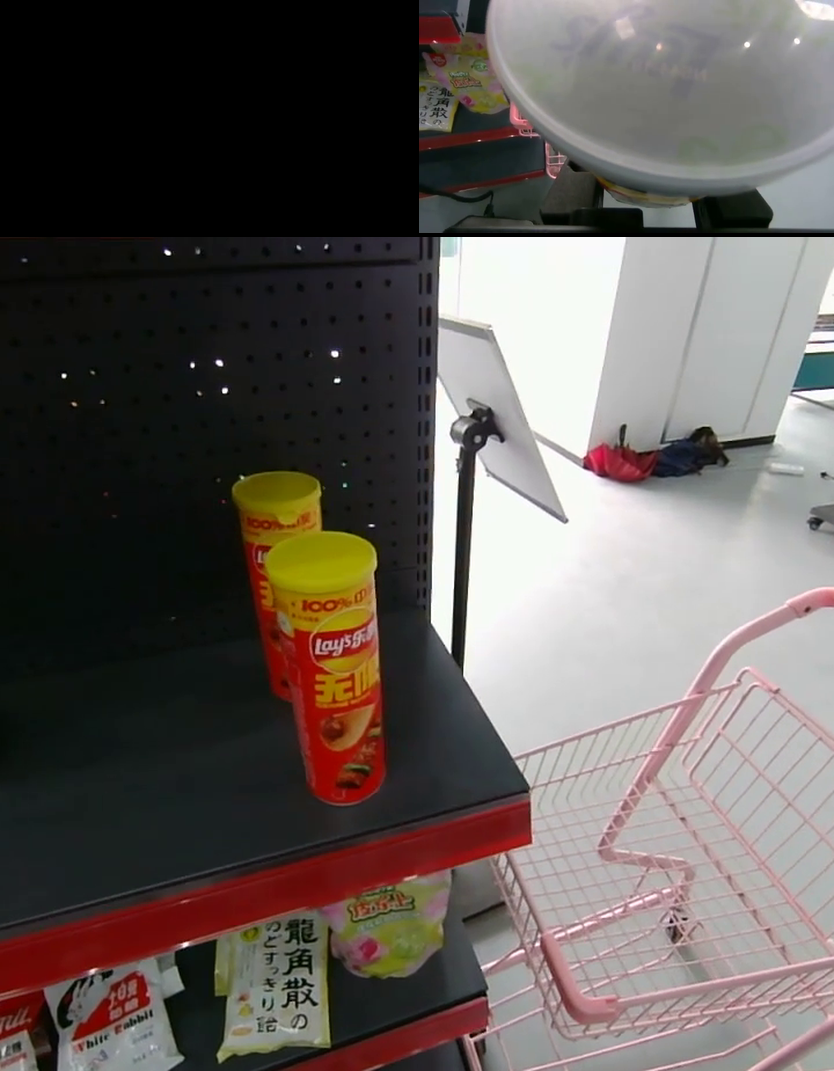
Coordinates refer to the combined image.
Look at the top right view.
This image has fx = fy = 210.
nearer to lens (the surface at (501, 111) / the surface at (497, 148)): surface at (501, 111)
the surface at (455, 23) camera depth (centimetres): 34
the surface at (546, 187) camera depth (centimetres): 111
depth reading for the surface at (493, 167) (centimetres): 101
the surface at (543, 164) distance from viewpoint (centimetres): 105
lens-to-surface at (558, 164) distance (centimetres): 103
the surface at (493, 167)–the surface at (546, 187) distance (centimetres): 27
